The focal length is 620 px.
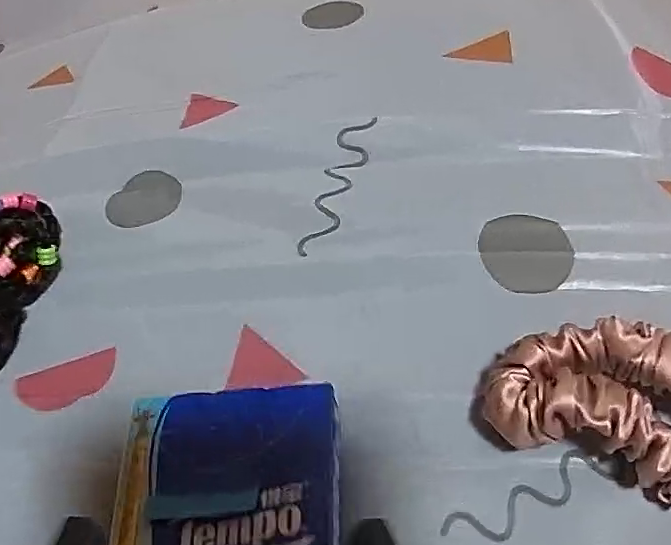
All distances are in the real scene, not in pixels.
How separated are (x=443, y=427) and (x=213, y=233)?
0.342ft

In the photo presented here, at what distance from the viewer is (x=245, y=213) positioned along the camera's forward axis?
0.705ft

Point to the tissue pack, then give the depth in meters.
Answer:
(227, 542), 0.111 meters

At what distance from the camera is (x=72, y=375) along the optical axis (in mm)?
184

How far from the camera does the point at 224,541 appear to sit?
11.2cm

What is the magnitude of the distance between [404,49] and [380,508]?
19.7cm

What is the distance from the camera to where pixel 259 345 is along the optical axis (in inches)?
7.13

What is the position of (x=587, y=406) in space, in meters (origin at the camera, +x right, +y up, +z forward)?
(0.063, -0.030, 0.140)

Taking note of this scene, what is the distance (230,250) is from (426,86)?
0.353ft

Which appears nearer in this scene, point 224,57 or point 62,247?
point 62,247

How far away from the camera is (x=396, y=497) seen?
14.8cm

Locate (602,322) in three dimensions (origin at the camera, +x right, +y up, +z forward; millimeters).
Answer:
(72, -11, 154)

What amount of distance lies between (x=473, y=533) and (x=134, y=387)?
0.108m

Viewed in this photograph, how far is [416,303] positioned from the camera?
0.182 metres

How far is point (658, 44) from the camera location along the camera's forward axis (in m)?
0.233

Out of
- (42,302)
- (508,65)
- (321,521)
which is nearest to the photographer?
(321,521)

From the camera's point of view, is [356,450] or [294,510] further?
[356,450]

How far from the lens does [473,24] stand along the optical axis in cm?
26.7
